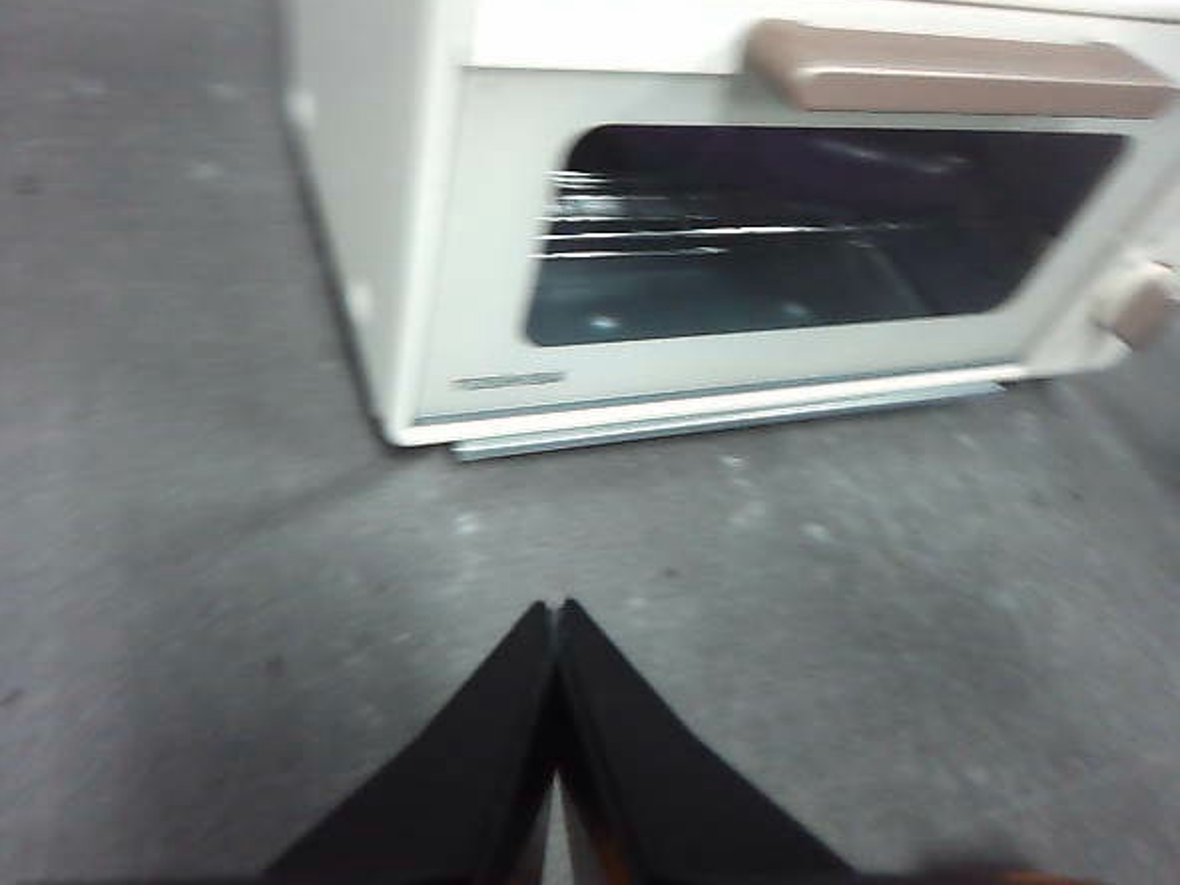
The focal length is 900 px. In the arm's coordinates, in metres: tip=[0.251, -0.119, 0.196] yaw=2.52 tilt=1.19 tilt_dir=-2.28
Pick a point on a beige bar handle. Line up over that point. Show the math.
Beige bar handle: at (828, 68)
Where the gripper would land: below the image
Gap right in the image ~ 0.061 m
Gap up in the image ~ 0.147 m
Image right, in the arm's axes = (cos(yaw), sin(yaw)) = (cos(2.52), sin(2.52)) = (-0.813, 0.582)
Image up, in the arm's axes = (-sin(yaw), cos(yaw)) = (-0.582, -0.813)
Move = gap right * image right + gap up * image up = 0.061 * (-0.813, 0.582) + 0.147 * (-0.582, -0.813) = (-0.135, -0.084) m
New position = tip + move = (0.251, -0.119) + (-0.135, -0.084) = (0.116, -0.203) m
Distance to move = sqrt((-0.135)**2 + (-0.084)**2) = 0.159 m
Lined up before moving (within 0.02 m)? 0.159 >= 0.02, so no
